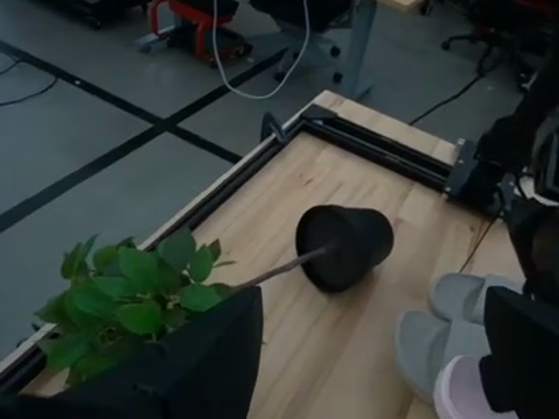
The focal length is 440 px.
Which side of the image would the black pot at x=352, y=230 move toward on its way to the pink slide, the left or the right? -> right
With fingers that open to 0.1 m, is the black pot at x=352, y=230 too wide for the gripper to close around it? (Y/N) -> Y.
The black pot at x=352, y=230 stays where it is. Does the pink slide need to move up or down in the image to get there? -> up
